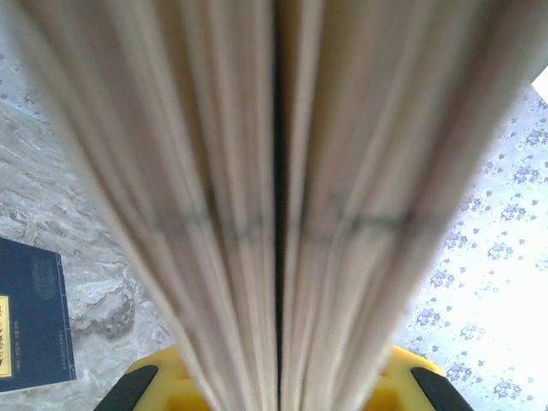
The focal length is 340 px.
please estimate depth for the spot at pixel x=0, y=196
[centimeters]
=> about 46.8 centimeters
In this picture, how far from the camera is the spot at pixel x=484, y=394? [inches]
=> about 26.1 inches
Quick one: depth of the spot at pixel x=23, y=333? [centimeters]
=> about 39.5 centimeters
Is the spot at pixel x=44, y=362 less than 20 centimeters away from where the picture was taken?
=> no
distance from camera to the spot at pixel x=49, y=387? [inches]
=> about 15.9 inches
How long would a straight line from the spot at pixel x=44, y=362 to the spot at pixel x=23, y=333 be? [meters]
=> about 0.043 meters
